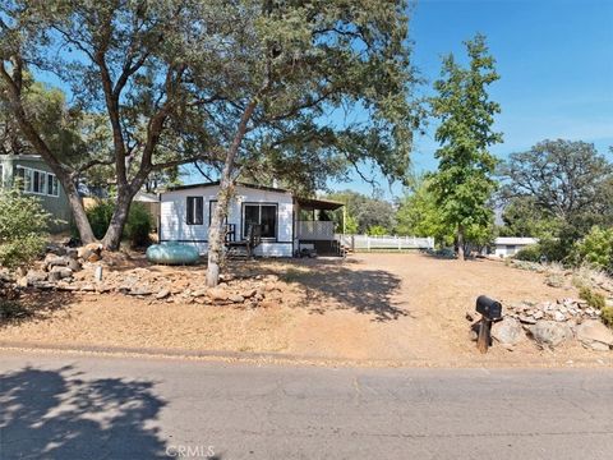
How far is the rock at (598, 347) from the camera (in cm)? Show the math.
Edge pixels: (587, 345), (610, 349)
Real size ≈ 42.3 cm
Apparent size = √((610 - 587)² + (349 - 345)²) = 23 px
Focal length ≈ 440 px
Distance = focal length × real size / apparent size = 440 × 42.3 / 23 = 809.2 cm
